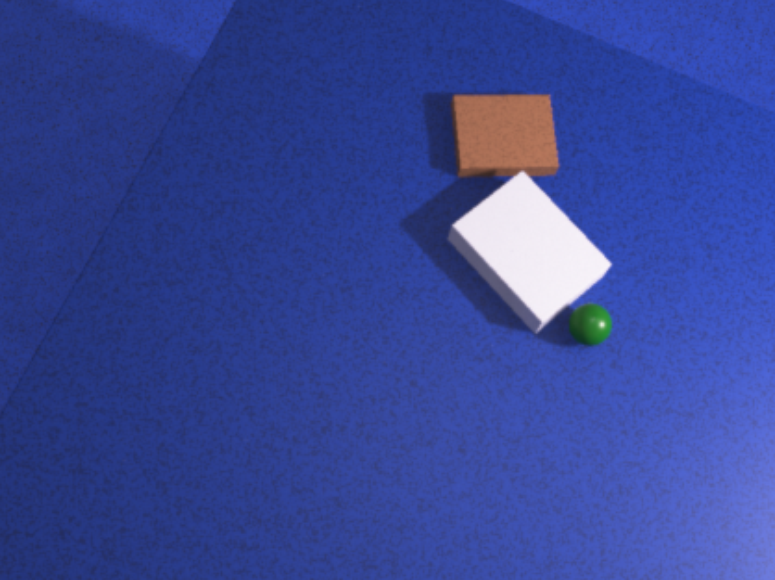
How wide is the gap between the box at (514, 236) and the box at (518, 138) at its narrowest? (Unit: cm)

1.1

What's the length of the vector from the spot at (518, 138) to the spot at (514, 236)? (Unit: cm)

12.0

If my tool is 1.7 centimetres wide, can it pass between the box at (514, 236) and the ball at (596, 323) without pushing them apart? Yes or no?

no

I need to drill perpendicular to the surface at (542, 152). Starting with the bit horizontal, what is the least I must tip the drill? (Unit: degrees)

90

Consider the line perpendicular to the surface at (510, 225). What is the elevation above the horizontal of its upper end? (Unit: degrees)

90

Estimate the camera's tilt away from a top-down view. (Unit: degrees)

21

